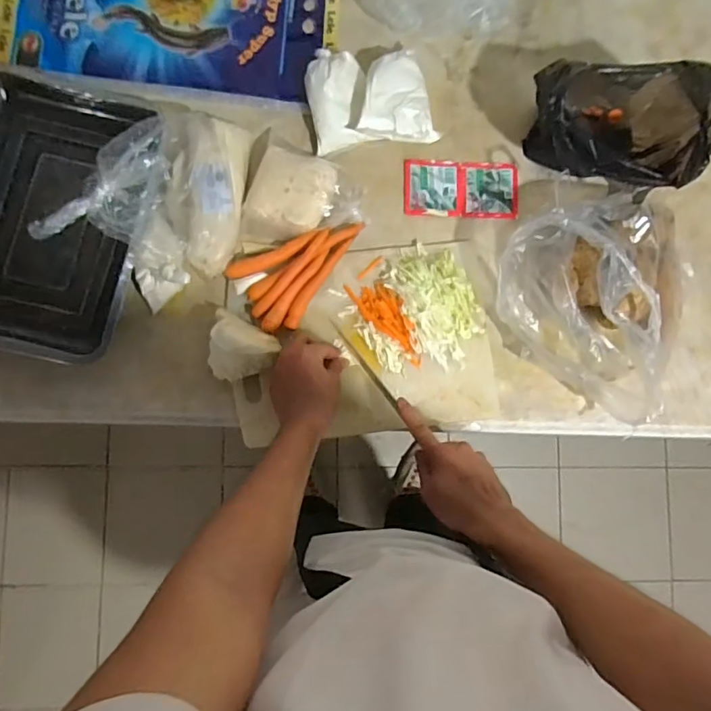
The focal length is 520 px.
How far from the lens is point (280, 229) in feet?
2.197

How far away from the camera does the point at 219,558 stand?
367 millimetres

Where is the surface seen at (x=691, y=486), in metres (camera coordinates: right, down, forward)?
(0.873, 0.340, 1.360)

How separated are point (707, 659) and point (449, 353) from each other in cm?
40.3

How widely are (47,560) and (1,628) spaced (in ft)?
0.573

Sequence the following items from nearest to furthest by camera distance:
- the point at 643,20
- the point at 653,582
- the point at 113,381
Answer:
the point at 113,381
the point at 643,20
the point at 653,582

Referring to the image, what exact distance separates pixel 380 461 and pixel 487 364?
0.735m

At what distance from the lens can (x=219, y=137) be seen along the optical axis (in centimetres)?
64.2

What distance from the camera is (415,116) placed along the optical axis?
66.4 centimetres

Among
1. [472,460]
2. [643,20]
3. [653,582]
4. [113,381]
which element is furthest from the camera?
[653,582]

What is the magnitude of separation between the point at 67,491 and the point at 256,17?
4.023ft

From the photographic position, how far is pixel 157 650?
31.0cm

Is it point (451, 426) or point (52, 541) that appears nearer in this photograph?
point (451, 426)

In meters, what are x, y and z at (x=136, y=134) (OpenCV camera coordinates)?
(-0.262, -0.264, 0.628)

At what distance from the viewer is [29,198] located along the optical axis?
67.3 cm

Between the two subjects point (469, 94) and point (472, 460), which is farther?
point (469, 94)

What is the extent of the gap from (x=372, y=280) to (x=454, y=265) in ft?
0.359

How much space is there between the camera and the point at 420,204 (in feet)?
2.334

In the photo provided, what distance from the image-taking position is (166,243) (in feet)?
2.061

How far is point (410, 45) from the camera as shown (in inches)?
28.30

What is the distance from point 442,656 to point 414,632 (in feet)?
0.089

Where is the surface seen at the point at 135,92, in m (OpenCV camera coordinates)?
(-0.284, -0.340, 0.678)
